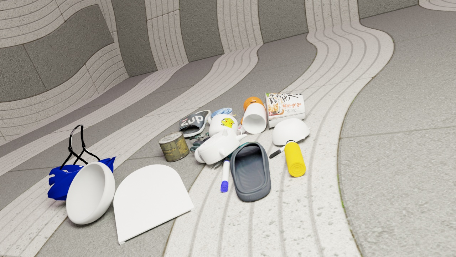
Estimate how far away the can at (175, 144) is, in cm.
114.2
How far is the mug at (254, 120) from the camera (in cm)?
114.2
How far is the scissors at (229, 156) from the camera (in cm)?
101.3
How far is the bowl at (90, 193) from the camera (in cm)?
93.8
